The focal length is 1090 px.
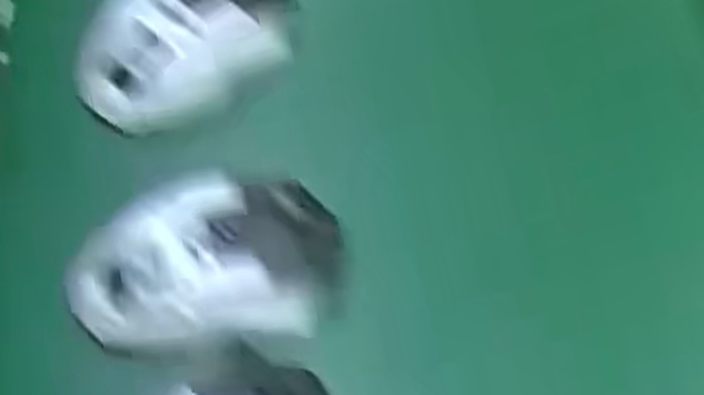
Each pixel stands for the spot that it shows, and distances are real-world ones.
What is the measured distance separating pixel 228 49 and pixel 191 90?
0.026 m

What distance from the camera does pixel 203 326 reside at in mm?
440

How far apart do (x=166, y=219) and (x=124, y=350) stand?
5.8 centimetres

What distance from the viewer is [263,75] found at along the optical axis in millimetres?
528

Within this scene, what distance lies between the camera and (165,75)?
0.515 metres

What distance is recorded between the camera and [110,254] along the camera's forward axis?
45.0 cm

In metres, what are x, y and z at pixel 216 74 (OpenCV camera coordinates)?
(-0.064, -0.058, 0.514)

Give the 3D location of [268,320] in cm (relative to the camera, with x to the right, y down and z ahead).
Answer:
(-3.5, 5.1, 44.9)

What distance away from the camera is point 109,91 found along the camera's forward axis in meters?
0.493

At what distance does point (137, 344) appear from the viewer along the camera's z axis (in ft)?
1.464

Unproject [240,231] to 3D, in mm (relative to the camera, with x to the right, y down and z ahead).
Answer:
(-47, 14, 450)

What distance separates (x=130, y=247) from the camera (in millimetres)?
447

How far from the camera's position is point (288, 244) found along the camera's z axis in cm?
46.2

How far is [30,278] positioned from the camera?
2.519 ft

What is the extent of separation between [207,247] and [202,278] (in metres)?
0.019

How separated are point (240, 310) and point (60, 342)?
1.253ft

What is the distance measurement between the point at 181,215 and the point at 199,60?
92 millimetres
